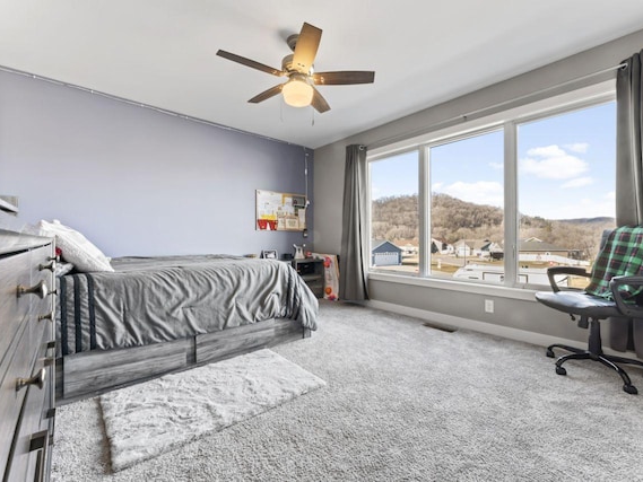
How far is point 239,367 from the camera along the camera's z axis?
86.6 inches

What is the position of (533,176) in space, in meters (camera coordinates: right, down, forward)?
(1.98, -0.60, 2.73)

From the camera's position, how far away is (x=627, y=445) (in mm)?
1341

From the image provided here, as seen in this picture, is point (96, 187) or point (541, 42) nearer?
point (541, 42)

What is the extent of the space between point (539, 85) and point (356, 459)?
3231 millimetres

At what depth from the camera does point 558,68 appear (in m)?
2.51

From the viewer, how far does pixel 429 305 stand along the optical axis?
3439 millimetres

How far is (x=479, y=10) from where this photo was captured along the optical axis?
79.1 inches

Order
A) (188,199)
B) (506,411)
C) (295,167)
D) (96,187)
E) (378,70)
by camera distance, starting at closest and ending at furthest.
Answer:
(506,411) → (378,70) → (96,187) → (188,199) → (295,167)

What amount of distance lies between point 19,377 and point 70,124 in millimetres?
3513

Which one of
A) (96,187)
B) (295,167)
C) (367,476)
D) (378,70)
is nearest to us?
(367,476)

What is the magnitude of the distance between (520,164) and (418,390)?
2.32 metres

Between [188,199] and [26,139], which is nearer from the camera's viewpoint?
[26,139]

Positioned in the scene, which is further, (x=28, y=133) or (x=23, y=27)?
(x=28, y=133)

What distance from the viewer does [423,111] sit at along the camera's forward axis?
353 centimetres

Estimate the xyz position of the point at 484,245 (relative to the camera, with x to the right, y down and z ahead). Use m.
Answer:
(1.71, 0.05, 3.09)

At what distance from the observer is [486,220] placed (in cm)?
307

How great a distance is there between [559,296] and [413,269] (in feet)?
5.84

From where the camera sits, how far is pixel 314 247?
512 centimetres

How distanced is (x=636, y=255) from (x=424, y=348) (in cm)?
160

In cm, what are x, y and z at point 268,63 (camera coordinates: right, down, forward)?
(-46, -156, 267)

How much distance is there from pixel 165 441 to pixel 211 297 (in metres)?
1.00

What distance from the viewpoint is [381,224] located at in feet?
13.9
